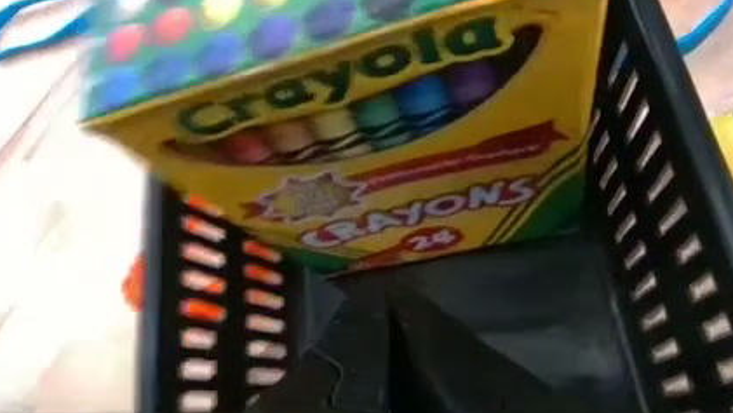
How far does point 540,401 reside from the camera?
0.206 ft

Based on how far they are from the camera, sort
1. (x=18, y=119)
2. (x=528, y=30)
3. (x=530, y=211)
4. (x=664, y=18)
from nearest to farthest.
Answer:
(x=528, y=30), (x=664, y=18), (x=530, y=211), (x=18, y=119)

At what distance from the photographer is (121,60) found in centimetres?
7.9

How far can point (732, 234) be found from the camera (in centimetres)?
8.9

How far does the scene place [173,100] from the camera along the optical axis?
7.5cm

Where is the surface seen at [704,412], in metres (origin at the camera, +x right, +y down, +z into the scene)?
(0.060, 0.037, 0.104)

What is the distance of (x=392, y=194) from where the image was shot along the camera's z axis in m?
0.11

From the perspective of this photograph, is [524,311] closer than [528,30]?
No

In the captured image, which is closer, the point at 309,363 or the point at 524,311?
the point at 309,363

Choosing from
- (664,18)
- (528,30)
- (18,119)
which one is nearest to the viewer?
(528,30)

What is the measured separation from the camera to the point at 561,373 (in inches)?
5.50

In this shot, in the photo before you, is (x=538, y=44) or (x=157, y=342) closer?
(x=538, y=44)

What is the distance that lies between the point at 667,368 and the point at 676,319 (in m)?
0.01

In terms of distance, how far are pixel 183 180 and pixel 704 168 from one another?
0.285 ft

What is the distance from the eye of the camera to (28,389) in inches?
7.40

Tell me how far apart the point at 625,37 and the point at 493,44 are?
0.05 metres

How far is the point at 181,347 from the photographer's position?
4.68 inches

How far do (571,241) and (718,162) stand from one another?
0.187ft

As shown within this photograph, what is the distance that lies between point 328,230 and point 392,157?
36 mm

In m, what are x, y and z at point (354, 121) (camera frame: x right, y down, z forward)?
(-0.002, -0.013, 0.086)

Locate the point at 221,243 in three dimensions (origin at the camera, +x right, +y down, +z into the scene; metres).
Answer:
(-0.036, 0.009, 0.139)

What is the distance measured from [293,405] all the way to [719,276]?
0.237ft

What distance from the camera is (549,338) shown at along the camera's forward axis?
0.14 m
